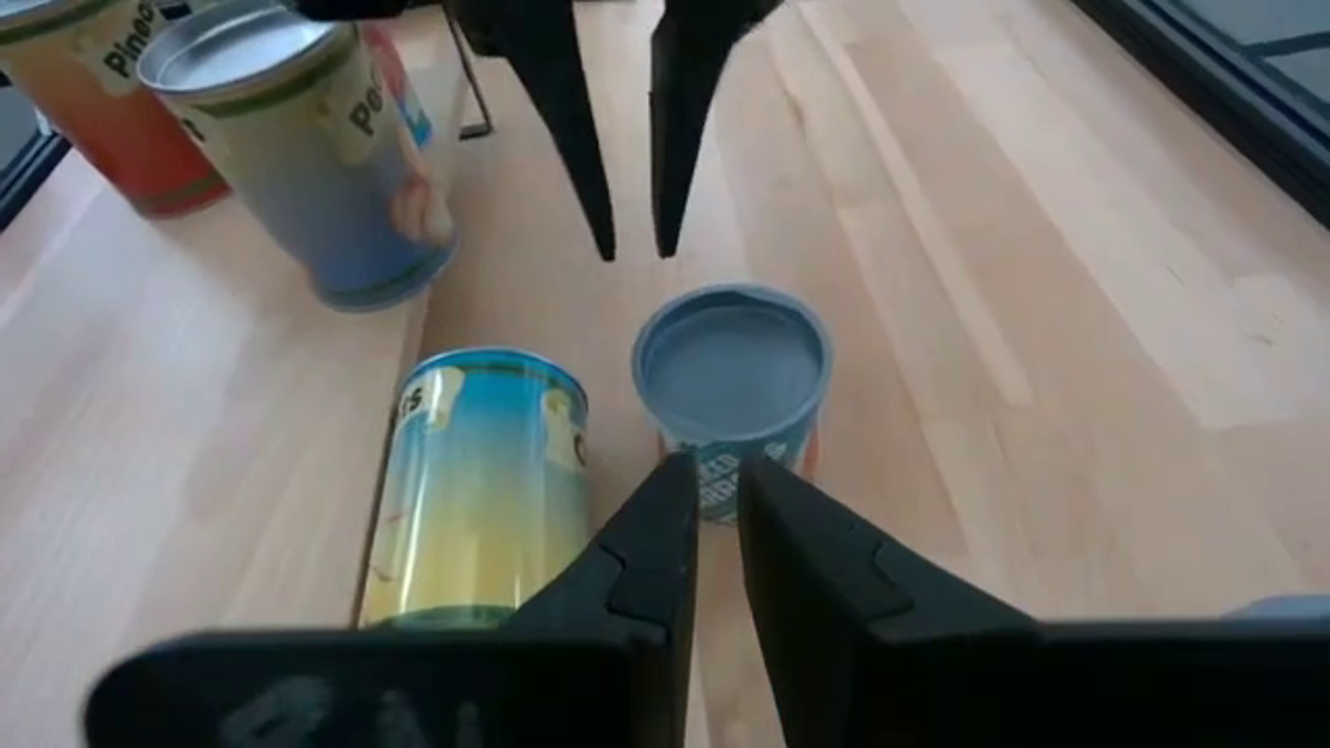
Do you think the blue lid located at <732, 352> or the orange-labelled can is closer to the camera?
blue lid
